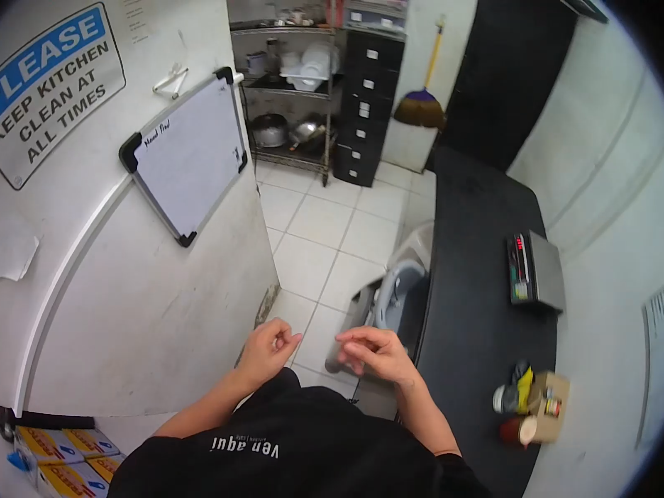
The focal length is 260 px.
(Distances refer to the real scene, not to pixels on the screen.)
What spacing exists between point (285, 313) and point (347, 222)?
0.827m

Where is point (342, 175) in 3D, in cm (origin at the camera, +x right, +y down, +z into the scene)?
(9.7, -62.6, 212.2)

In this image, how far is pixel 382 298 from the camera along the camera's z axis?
856mm

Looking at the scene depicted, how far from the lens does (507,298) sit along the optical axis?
2.730 feet

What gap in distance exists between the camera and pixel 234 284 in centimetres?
92.0

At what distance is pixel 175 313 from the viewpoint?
568mm

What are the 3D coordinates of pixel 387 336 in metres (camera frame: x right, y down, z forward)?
(0.079, 0.120, 0.334)

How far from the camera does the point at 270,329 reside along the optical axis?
358 millimetres

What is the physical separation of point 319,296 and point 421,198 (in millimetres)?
1302

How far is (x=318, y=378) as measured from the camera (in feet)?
4.239

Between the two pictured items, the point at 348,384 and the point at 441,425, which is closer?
the point at 441,425

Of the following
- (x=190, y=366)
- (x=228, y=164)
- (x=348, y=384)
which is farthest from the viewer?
(x=348, y=384)

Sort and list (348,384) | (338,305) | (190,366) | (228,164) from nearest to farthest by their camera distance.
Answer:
(228,164) → (190,366) → (348,384) → (338,305)

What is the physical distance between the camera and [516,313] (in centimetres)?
78.2

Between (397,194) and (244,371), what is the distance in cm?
205.2

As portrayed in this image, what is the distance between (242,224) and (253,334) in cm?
53.1

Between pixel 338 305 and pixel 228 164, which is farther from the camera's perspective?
pixel 338 305

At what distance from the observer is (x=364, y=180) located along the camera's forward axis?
2.115 metres

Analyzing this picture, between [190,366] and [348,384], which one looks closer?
[190,366]

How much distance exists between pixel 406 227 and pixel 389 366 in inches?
70.02

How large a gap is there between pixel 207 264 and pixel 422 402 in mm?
634

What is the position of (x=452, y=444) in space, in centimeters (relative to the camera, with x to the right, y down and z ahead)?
(22.6, 33.8, 31.5)

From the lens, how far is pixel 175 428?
25.4 centimetres
